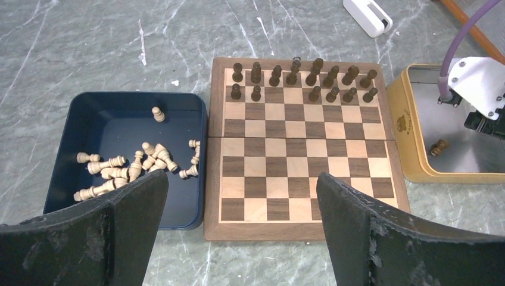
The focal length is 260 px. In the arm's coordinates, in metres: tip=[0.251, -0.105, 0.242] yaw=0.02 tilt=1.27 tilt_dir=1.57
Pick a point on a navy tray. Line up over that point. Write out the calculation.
Navy tray: pixel (111, 123)
Where the gripper would land: (235, 215)
Error right in the picture: about -0.200 m
Error up in the picture: about 0.138 m
Picture right, in the arm's axes = (cos(yaw), sin(yaw)) = (cos(0.02), sin(0.02)) = (1.000, 0.020)
Picture up, in the arm's axes = (-sin(yaw), cos(yaw)) = (-0.020, 1.000)
Move = error right * picture right + error up * picture up = -0.200 * (1.000, 0.020) + 0.138 * (-0.020, 1.000) = (-0.203, 0.134) m
New position = tip + move = (0.251, -0.105) + (-0.203, 0.134) = (0.048, 0.029) m
Distance to move = sqrt((-0.203)^2 + 0.134^2) = 0.243 m
Lined up already (within 0.02 m)? 0.243 >= 0.02, so no
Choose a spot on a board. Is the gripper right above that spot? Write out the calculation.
Board: pixel (284, 137)
Where the gripper would land: (235, 215)
Error right in the picture: about 0.069 m
Error up in the picture: about 0.115 m
Picture right, in the arm's axes = (cos(yaw), sin(yaw)) = (cos(0.02), sin(0.02)) = (1.000, 0.020)
Picture up, in the arm's axes = (-sin(yaw), cos(yaw)) = (-0.020, 1.000)
Move = error right * picture right + error up * picture up = 0.069 * (1.000, 0.020) + 0.115 * (-0.020, 1.000) = (0.067, 0.116) m
New position = tip + move = (0.251, -0.105) + (0.067, 0.116) = (0.318, 0.011) m
Distance to move = sqrt(0.067^2 + 0.116^2) = 0.134 m
Lined up (within 0.02 m)? 0.134 >= 0.02, so no
